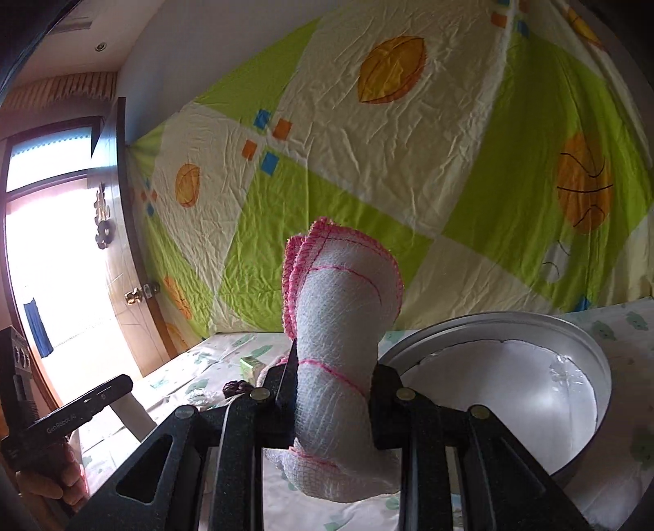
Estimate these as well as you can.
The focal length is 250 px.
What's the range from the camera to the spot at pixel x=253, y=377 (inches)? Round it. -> 15 inches
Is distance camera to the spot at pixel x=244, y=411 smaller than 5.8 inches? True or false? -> true
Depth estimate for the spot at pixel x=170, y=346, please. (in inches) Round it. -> 34 inches
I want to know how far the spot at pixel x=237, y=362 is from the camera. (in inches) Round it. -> 21 inches
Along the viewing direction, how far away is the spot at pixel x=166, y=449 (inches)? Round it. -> 2 inches
